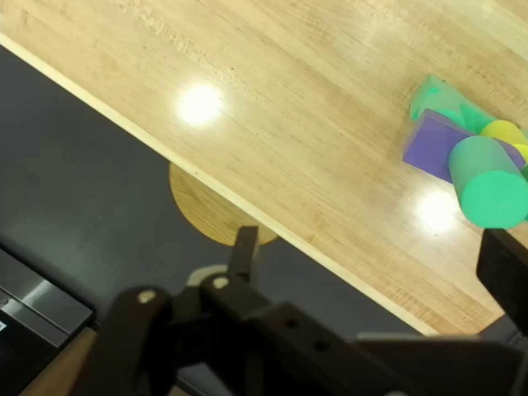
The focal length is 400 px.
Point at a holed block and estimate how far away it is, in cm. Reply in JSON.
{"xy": [435, 135], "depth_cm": 29.1}
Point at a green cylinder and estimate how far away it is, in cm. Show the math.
Position in the image: (494, 193)
Edge pixels: (460, 203), (514, 164)
Span in the image = √((514 - 460)² + (203 - 164)²) = 67 px
Actual span ≈ 3.7 cm
Distance from the camera = focal length · actual span / span in the image = 400 · 3.7 / 67 = 22.1 cm
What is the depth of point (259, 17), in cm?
47.0
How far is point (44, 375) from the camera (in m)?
2.153
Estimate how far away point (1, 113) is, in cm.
205.0
